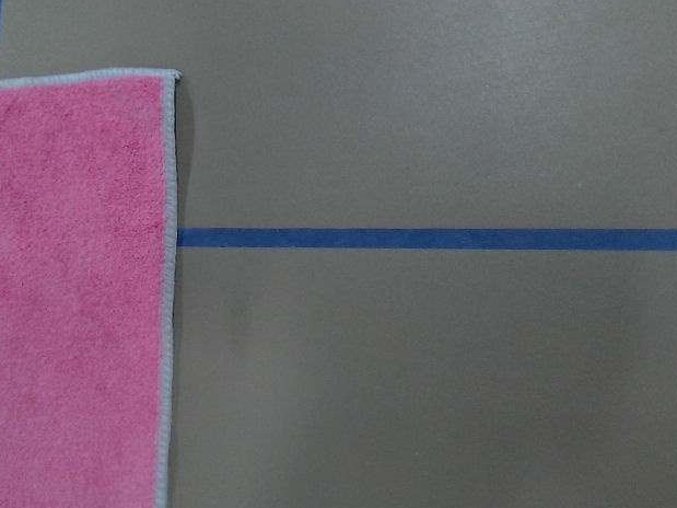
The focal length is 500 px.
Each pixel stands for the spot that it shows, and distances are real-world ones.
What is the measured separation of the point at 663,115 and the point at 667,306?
0.292ft

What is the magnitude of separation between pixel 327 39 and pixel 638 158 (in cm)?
16.4

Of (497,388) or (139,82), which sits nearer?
(497,388)

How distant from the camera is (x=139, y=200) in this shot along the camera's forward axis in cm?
26.9

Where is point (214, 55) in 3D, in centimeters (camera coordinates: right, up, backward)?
(-6.7, 10.8, -27.4)

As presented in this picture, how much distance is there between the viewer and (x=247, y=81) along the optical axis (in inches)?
10.60

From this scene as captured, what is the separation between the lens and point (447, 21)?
0.26 metres

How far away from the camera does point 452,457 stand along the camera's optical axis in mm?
235

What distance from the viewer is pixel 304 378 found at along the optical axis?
24.9 cm

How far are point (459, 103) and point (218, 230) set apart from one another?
0.14 metres

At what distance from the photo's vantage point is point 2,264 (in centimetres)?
27.7

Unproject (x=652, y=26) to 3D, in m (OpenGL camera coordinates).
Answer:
(0.151, 0.109, -0.239)

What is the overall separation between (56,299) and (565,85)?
28.2 cm

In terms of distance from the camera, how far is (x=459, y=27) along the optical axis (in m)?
0.25

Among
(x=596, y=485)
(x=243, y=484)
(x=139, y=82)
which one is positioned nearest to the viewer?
(x=596, y=485)

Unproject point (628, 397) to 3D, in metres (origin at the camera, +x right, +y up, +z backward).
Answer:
(0.130, -0.065, -0.226)

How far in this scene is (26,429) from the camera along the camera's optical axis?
0.26 metres

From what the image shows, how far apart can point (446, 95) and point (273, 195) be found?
10.1 cm

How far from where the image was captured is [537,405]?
0.23 metres

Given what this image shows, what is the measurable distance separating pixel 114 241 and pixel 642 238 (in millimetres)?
262

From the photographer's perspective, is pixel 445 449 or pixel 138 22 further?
pixel 138 22

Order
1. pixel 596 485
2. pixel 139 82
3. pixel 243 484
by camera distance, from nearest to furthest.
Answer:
pixel 596 485 → pixel 243 484 → pixel 139 82
